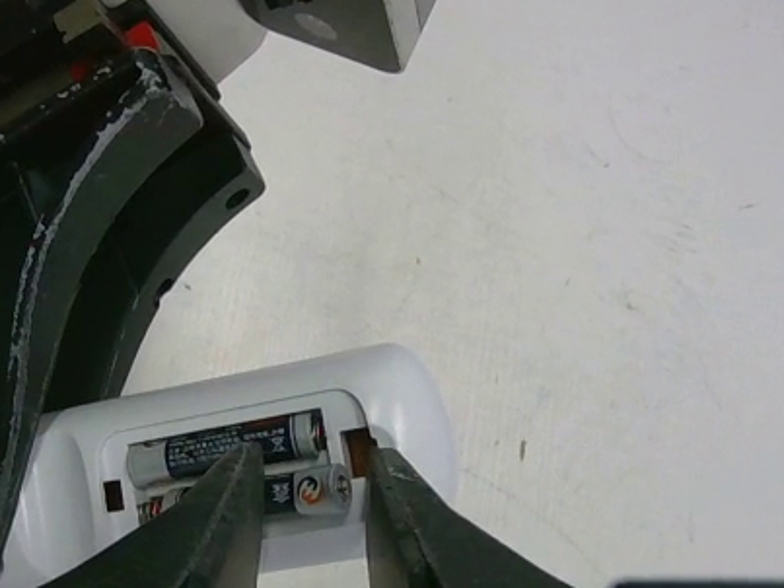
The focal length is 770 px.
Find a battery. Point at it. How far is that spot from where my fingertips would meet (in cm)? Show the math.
Where the fingertips would meet: pixel (311, 467), depth ≈ 14.9 cm
Battery: pixel (294, 437), depth ≈ 15.8 cm
Ahead = object depth - fingertip depth = 15.8 - 14.9 = 0.9 cm
Right of the fingertips ≈ -0.4 cm
Down from the fingertips ≈ -0.5 cm
Distance = √(ahead² + right² + down²) = √(0.9² + (-0.4)² + (-0.5)²) = 1.1 cm
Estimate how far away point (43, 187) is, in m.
0.157
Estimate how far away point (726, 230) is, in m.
0.518
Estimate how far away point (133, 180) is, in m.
0.162
